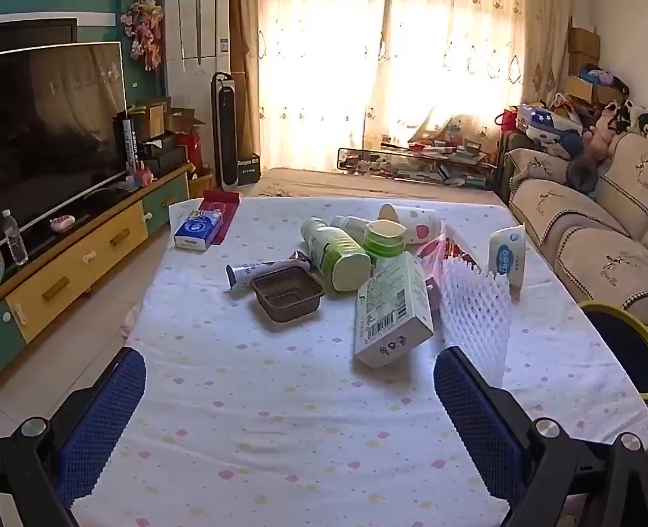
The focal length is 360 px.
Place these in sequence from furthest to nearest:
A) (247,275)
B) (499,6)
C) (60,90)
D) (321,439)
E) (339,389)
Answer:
(499,6) → (60,90) → (247,275) → (339,389) → (321,439)

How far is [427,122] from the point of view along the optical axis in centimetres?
279.7

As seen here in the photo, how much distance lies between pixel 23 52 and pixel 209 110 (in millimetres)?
1534

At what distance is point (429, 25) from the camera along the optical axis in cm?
235.4

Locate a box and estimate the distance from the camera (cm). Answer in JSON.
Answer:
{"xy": [395, 314], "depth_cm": 33.3}

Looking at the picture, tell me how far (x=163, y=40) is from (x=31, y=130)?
138.4 centimetres

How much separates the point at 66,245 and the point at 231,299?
1334 millimetres

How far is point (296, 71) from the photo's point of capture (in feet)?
8.891

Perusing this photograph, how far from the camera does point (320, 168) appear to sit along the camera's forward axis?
298.2cm

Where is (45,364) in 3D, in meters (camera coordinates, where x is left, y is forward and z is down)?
(1.161, 1.116, 0.445)

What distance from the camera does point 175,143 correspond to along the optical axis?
83.69 inches

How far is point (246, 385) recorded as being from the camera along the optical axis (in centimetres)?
32.2

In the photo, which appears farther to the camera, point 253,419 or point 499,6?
point 499,6

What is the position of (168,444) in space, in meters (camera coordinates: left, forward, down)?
(0.129, 0.253, 0.156)

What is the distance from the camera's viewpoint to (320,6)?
7.825ft

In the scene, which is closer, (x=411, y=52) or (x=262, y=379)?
(x=262, y=379)

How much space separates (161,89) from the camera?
2.339 metres

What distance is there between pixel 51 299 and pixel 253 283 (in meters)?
1.359
